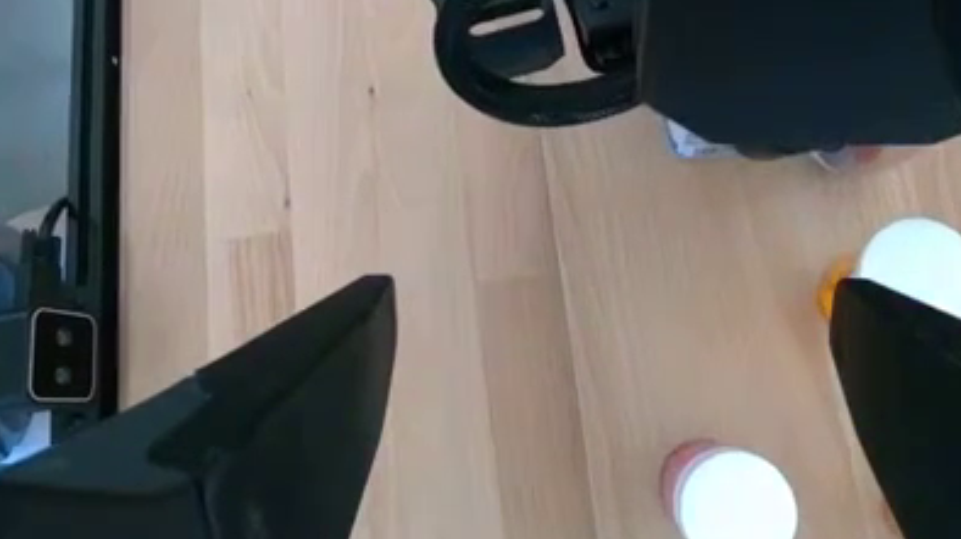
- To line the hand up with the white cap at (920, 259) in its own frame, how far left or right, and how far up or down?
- 13 cm to the right, 7 cm down.
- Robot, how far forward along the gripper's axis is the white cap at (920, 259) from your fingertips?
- Roughly 17 cm.
